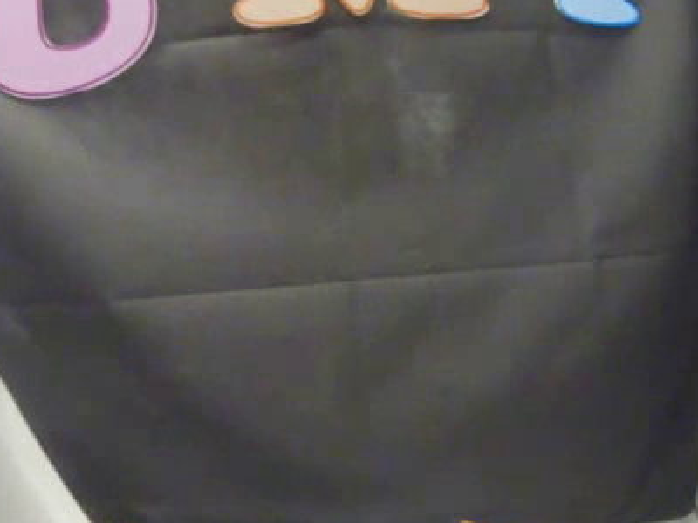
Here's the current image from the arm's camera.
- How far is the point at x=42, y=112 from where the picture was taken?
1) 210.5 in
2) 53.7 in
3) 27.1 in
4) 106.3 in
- 3)
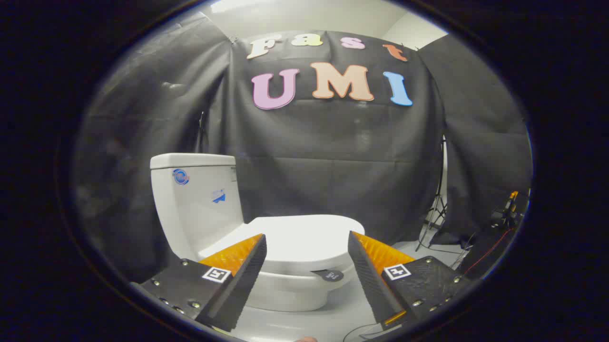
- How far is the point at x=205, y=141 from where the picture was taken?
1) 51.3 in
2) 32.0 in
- 2)
